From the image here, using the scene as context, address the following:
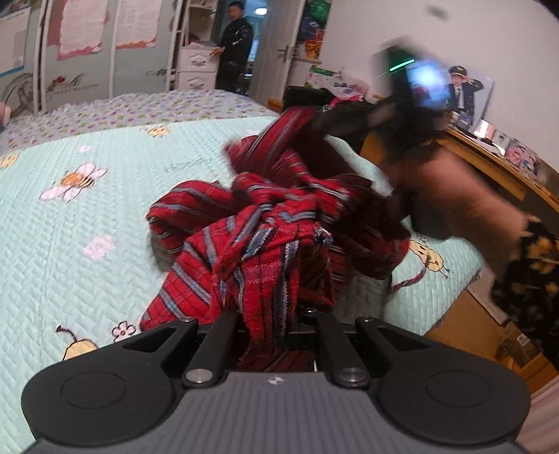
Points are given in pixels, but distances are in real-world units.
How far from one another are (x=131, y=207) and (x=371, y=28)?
7.506 feet

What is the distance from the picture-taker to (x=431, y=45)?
1.190 m

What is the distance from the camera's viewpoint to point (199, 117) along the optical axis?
0.931m

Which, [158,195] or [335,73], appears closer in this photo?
[158,195]

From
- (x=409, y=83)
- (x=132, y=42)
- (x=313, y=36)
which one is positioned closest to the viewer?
(x=409, y=83)

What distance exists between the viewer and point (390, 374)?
2.22 inches

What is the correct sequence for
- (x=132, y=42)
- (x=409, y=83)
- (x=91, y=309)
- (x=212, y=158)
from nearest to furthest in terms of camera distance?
(x=409, y=83) < (x=91, y=309) < (x=212, y=158) < (x=132, y=42)

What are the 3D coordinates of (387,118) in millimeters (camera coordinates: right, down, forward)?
(95, -102, 191)

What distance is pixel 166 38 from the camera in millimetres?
1601

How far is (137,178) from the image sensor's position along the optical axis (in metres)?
0.498

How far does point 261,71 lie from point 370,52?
1373 mm

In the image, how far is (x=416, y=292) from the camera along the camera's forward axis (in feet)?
1.245

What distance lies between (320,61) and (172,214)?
8.231 feet

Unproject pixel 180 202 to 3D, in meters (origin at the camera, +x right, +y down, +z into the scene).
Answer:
(-0.110, -0.042, 0.290)

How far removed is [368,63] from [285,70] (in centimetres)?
87.1

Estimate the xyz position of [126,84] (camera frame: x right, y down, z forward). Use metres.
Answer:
(-1.262, -1.313, 1.671)

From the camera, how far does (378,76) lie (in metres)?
1.638

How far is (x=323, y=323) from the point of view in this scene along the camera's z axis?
90 mm

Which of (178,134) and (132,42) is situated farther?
(132,42)

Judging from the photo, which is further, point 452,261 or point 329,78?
point 329,78

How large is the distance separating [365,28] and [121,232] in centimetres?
236.5

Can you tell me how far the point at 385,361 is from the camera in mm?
63

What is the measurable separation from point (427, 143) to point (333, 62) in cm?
237.6
